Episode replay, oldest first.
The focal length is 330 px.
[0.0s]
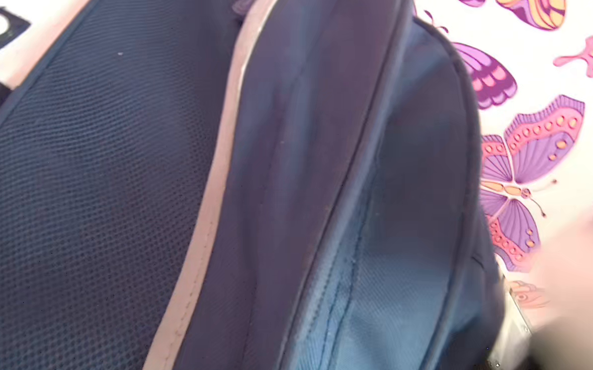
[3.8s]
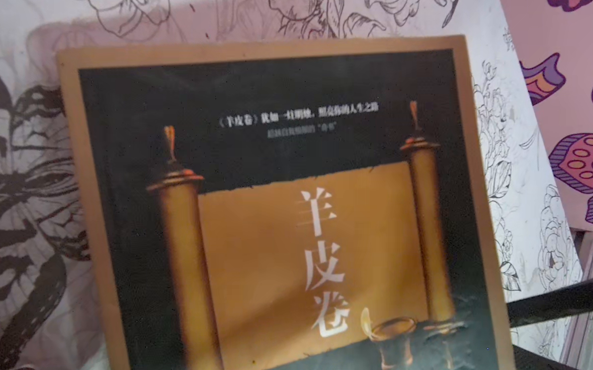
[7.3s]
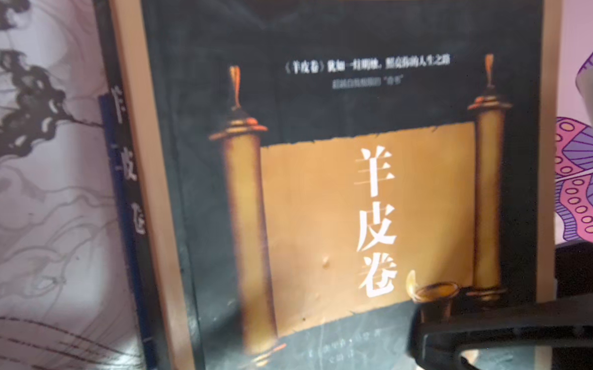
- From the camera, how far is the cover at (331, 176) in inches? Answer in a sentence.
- The z-distance from the camera to the cover at (331, 176) is 4.1 inches.
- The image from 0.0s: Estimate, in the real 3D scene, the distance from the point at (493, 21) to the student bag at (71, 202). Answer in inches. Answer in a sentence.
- The distance from the point at (493, 21) to the student bag at (71, 202) is 24.6 inches.
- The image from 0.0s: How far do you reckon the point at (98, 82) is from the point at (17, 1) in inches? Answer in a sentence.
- A straight line from the point at (98, 82) to the point at (17, 1) would be 2.7 inches long.
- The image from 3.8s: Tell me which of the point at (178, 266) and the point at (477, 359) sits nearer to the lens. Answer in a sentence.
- Of the two, the point at (178, 266) and the point at (477, 359), the one nearest the camera is the point at (178, 266).
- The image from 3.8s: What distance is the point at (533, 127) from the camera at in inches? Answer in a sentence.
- The picture puts the point at (533, 127) at a depth of 13.7 inches.
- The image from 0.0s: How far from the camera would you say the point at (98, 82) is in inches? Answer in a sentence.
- The camera's distance to the point at (98, 82) comes out to 5.6 inches.
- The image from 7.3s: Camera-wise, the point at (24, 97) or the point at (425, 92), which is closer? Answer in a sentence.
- Of the point at (24, 97) and the point at (425, 92), the one in front from the camera's view is the point at (24, 97).
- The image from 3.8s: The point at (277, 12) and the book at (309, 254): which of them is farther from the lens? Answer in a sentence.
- Of the pair the point at (277, 12) and the book at (309, 254), the one farther out is the point at (277, 12).
